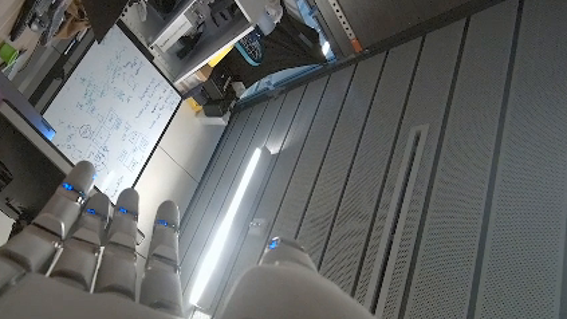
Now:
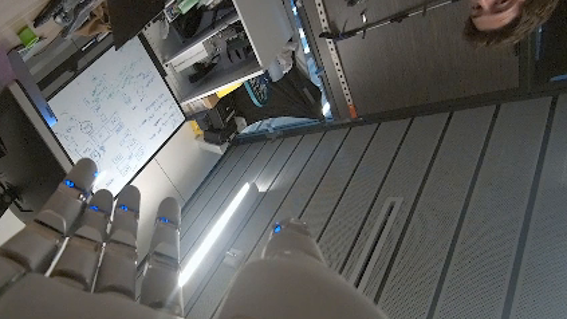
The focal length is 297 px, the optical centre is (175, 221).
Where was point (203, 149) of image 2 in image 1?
[205, 124]
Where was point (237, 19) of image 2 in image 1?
out of view
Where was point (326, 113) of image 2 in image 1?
[327, 54]
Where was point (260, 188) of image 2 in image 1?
[272, 150]
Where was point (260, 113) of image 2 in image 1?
[257, 72]
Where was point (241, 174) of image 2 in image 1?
[250, 141]
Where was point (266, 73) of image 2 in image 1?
[256, 28]
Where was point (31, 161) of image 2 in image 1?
[38, 180]
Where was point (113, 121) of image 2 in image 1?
[110, 118]
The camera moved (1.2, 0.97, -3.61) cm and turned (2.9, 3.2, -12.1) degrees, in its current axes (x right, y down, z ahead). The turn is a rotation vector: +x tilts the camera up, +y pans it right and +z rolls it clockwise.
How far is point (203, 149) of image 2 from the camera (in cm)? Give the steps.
Same point in image 1: (205, 124)
Lens distortion: small, but non-square pixels can throw off triangulation
Estimated depth: about 304.3 cm
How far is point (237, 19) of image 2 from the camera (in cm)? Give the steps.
Same point in image 1: out of view, so can't triangulate
Estimated depth: about 197.5 cm
